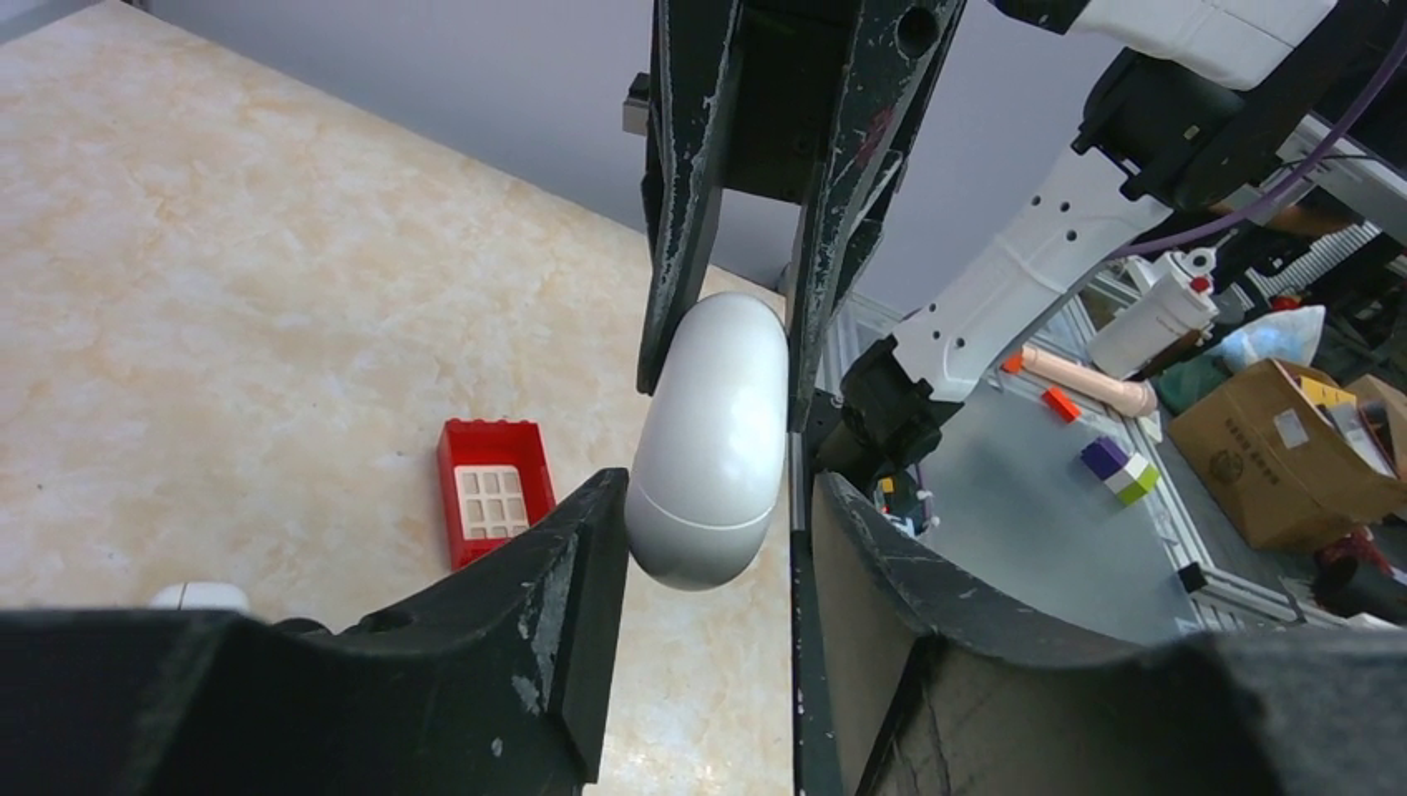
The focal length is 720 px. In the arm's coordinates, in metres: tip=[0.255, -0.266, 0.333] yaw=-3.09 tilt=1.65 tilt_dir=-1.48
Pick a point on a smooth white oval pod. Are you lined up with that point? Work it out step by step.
Smooth white oval pod: pixel (710, 455)
Going straight down, the gripper lands at: (715, 490)
Gap right in the picture ≈ -0.012 m
Gap up in the picture ≈ -0.016 m (as if seen from straight overhead; perspective puts the point's pixel above the landing spot)
Picture right, in the arm's axes = (cos(yaw), sin(yaw)) = (cos(-3.09), sin(-3.09)) = (-0.999, -0.052)
Picture up, in the arm's axes = (-sin(yaw), cos(yaw)) = (0.052, -0.999)
Move = gap right × picture right + gap up × picture up = -0.012 × (-0.999, -0.052) + (-0.016) × (0.052, -0.999) = (0.011, 0.017) m
New position = tip + move = (0.255, -0.266) + (0.011, 0.017) = (0.266, -0.249) m
Distance to move = √(0.011² + 0.017²) = 0.02025 m
Lined up (within 0.02 m)? 0.02025 ≥ 0.02, so no
